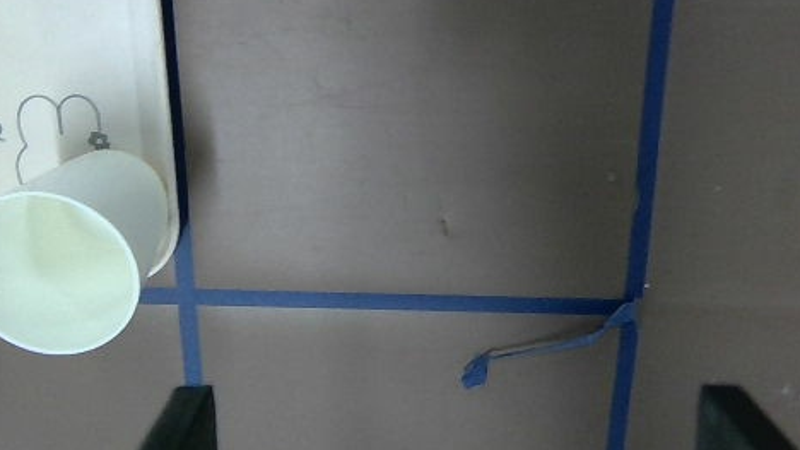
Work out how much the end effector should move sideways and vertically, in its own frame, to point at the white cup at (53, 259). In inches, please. 7.3 in left / 1.5 in down
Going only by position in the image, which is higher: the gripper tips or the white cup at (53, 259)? the white cup at (53, 259)
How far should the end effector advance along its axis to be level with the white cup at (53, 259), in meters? around 0.225 m
